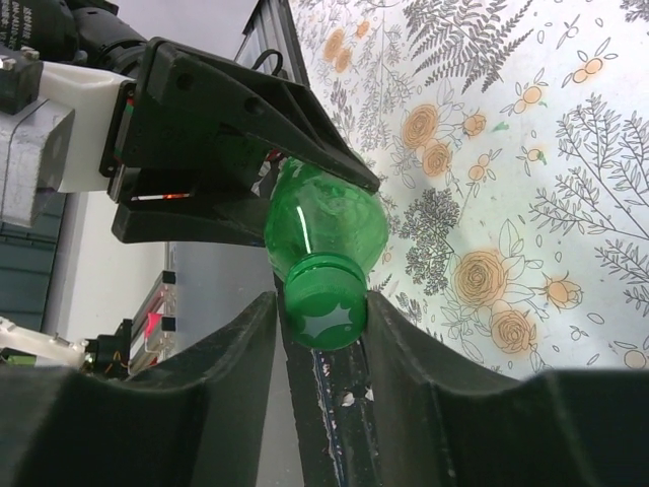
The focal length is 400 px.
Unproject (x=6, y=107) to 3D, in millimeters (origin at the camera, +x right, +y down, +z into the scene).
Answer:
(-110, -49, 136)

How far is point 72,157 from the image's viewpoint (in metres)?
0.183

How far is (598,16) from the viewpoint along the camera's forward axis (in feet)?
0.784

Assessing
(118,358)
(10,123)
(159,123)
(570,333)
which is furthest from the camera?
(118,358)

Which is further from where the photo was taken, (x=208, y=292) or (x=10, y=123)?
(x=208, y=292)

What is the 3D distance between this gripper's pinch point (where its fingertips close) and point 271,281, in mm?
366

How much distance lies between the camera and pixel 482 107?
11.66 inches

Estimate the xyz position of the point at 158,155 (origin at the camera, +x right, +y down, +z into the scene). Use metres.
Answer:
(-0.083, -0.046, 0.198)

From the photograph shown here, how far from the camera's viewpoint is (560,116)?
0.812ft

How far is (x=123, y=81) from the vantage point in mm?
178

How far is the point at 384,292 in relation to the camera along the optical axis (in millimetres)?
343

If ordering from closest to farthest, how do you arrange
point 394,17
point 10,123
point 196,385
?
1. point 196,385
2. point 10,123
3. point 394,17

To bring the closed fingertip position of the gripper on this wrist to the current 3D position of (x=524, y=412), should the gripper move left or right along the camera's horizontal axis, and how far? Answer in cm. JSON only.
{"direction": "right", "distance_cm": 2.0}

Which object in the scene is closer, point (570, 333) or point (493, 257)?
point (570, 333)

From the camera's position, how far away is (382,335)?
0.330 feet

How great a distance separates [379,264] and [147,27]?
0.655 metres

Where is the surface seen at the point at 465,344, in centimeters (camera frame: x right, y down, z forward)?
(9.7, 6.6, 27.3)

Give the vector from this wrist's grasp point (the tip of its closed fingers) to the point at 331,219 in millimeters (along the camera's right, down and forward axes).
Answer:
(4, -31, 19)

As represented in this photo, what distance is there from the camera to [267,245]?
197mm

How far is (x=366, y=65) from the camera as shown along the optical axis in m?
0.425

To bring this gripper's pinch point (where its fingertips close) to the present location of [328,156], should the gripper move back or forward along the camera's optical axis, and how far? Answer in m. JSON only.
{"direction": "forward", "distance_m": 0.056}

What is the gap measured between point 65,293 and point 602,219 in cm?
250.0

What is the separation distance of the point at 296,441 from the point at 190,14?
28.47 inches

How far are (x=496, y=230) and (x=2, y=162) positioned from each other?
0.265 metres

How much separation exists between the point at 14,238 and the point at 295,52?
7.444ft

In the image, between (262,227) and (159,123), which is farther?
(262,227)

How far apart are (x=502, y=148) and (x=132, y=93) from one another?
9.15 inches
